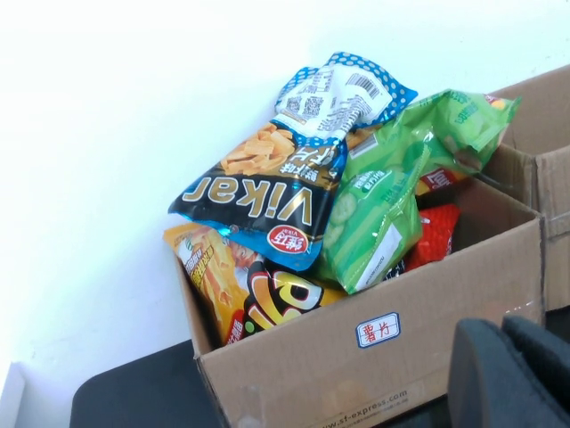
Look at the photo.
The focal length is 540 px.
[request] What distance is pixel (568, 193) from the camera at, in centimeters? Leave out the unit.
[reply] 49.9
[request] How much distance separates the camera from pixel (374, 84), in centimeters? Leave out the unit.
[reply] 50.0
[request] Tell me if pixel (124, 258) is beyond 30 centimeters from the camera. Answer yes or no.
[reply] Yes
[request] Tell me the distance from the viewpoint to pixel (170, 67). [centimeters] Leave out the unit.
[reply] 54.6
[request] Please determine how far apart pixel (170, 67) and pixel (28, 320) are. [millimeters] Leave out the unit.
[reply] 332
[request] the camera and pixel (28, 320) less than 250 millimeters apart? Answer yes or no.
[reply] No
